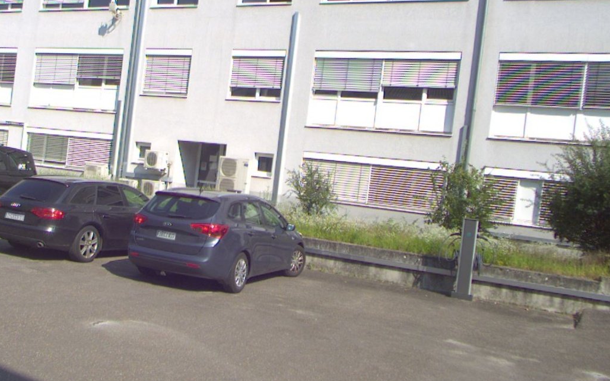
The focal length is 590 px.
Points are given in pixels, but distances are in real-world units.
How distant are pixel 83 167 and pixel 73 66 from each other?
3829 mm

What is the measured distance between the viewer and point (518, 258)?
40.3 ft

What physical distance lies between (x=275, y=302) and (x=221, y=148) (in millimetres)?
13399

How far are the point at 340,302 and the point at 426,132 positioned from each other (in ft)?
31.6

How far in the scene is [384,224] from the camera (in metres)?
15.8

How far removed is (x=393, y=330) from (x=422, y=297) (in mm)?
3452

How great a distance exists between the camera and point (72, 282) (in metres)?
7.78

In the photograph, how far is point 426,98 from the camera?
1798 centimetres

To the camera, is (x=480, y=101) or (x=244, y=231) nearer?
(x=244, y=231)

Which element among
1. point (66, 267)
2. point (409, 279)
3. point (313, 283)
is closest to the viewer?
point (66, 267)

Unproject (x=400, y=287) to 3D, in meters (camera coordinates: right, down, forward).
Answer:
(1.81, 1.84, 11.91)

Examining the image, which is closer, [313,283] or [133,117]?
[313,283]

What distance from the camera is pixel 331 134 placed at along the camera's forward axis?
1856 centimetres

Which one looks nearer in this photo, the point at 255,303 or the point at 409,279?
the point at 255,303

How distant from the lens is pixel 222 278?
8.53m

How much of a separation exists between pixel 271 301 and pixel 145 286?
186 cm

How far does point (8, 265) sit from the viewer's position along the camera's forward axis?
842cm

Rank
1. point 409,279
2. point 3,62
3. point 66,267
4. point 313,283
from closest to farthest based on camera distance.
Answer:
1. point 66,267
2. point 313,283
3. point 409,279
4. point 3,62

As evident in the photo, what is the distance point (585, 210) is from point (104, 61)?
1634 centimetres

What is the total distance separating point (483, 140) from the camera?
682 inches

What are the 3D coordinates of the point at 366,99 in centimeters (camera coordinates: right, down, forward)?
(180, -265, 1846)

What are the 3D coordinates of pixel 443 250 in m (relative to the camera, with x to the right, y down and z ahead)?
(2.76, 1.19, 12.57)

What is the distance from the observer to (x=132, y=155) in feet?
67.5
